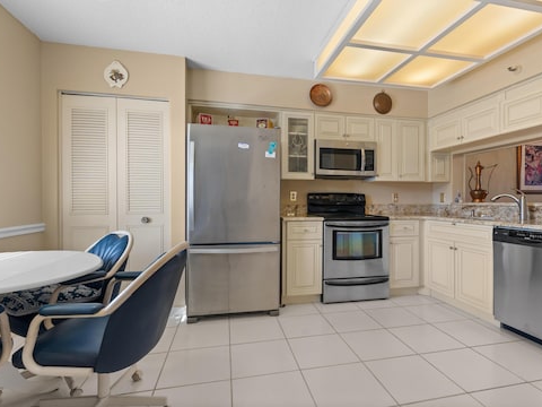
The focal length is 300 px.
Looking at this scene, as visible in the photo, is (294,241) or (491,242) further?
(294,241)

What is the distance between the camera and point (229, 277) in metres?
2.78

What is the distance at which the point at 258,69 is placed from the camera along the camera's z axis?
3.20 m

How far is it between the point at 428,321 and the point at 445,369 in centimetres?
79

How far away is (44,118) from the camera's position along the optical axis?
9.06 feet

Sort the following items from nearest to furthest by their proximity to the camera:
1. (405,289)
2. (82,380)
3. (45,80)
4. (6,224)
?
1. (82,380)
2. (6,224)
3. (45,80)
4. (405,289)

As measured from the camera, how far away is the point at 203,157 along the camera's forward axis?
8.85 ft

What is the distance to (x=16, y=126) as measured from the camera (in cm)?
244

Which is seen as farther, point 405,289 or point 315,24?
point 405,289

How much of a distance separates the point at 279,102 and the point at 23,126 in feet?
7.53

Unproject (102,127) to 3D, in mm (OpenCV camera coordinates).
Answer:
(-1542, -703, 2865)

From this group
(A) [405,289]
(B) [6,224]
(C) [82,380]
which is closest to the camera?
(C) [82,380]

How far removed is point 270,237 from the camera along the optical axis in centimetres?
283

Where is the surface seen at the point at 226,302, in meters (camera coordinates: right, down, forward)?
(-0.40, 0.91, 2.77)

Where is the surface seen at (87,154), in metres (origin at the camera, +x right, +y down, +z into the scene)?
(-1.66, -0.45, 2.84)

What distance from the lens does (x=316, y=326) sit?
2.56m

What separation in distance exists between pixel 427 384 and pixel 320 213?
6.87ft

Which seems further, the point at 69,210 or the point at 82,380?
the point at 69,210

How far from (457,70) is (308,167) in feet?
5.66

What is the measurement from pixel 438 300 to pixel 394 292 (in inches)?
17.8

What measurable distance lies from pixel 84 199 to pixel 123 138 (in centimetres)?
66

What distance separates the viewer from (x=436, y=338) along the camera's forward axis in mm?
2242

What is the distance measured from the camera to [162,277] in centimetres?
131
